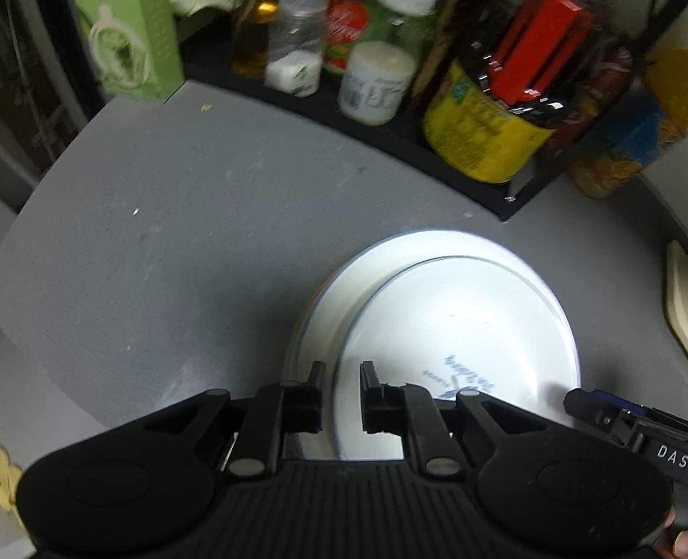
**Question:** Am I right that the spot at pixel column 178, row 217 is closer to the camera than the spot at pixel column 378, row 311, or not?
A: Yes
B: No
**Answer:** B

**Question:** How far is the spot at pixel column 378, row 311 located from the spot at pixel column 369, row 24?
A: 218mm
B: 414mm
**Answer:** A

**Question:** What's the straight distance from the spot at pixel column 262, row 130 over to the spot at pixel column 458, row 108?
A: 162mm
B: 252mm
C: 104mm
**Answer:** A

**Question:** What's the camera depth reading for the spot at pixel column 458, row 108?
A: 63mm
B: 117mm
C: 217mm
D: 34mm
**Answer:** C

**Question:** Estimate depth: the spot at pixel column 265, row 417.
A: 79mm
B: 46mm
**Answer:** A

